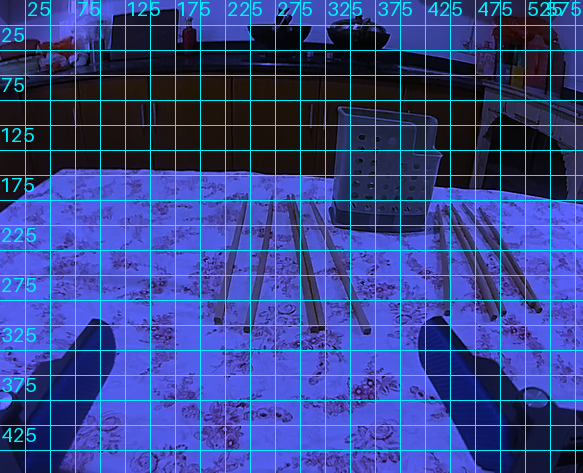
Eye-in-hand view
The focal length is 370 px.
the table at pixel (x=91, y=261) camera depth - 366 millimeters
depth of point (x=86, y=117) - 1520 millimeters
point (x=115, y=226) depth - 435 millimeters
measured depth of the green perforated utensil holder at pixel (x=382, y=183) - 441 millimeters
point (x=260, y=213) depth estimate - 497 millimeters
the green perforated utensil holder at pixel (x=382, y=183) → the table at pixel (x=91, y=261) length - 356 millimeters
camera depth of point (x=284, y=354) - 281 millimeters
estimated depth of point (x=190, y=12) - 1793 millimeters
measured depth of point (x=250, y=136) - 1610 millimeters
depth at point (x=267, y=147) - 1640 millimeters
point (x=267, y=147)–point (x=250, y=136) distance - 97 millimeters
